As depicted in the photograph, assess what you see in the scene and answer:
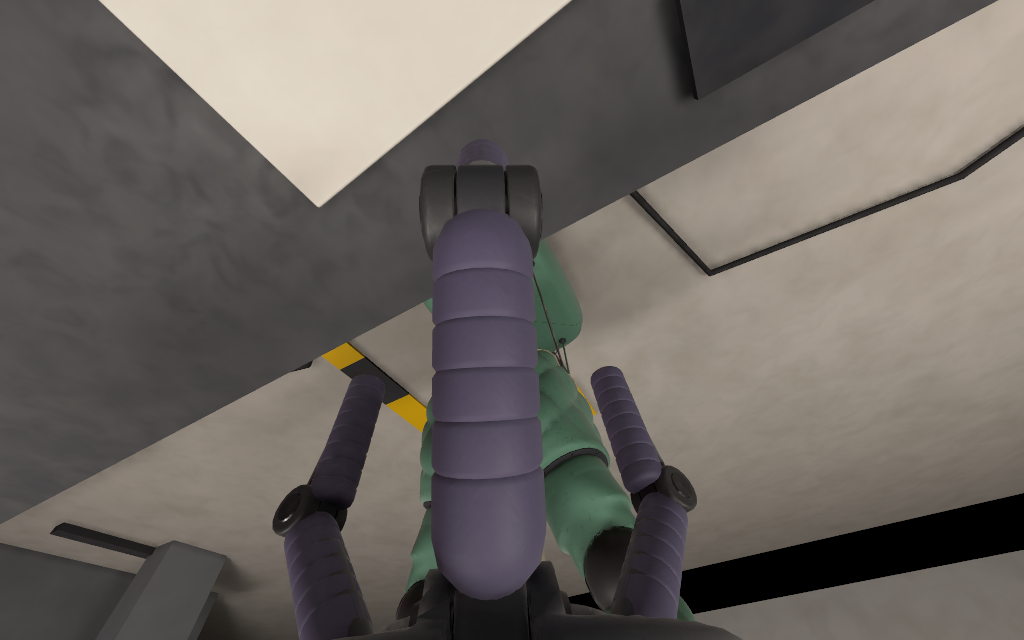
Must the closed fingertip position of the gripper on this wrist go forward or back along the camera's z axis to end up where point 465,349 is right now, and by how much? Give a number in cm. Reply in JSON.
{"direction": "back", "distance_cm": 9.1}

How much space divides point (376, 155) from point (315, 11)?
0.071 metres

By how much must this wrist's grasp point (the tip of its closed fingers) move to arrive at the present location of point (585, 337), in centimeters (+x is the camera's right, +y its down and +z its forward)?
(32.6, 7.3, 142.6)

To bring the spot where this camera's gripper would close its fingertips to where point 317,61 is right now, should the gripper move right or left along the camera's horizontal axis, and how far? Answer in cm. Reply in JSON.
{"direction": "left", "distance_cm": 9.8}

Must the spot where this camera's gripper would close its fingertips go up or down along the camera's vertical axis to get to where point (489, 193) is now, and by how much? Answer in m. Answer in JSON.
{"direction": "up", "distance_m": 0.019}

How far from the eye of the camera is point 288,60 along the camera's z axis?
19.6 cm

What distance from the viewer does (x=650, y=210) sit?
1.160 meters

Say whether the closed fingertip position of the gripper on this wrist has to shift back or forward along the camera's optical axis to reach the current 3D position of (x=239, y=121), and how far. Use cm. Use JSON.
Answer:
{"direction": "forward", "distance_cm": 8.0}

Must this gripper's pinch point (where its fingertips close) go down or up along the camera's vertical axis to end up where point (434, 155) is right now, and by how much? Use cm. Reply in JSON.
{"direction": "up", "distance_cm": 11.2}

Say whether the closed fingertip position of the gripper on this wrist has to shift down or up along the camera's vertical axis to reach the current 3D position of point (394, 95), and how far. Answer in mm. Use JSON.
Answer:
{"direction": "up", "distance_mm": 133}

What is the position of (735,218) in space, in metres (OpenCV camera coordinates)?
(0.773, -0.351, 1.247)

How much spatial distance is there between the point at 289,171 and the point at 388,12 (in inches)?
4.38

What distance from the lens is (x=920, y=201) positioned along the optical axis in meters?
1.252

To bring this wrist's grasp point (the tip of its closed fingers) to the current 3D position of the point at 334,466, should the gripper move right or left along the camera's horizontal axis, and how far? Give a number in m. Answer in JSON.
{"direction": "left", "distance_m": 0.047}

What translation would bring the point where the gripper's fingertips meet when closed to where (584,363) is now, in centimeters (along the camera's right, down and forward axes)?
(34.3, 19.8, 152.9)

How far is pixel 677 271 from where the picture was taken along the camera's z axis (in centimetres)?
137.2

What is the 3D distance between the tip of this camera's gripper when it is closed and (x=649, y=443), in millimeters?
69

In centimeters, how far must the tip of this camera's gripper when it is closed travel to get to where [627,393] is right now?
5.9

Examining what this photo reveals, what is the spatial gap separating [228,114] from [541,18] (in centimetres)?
18.6

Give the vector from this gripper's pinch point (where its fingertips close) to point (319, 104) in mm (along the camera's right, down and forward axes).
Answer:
(-103, -128, 77)
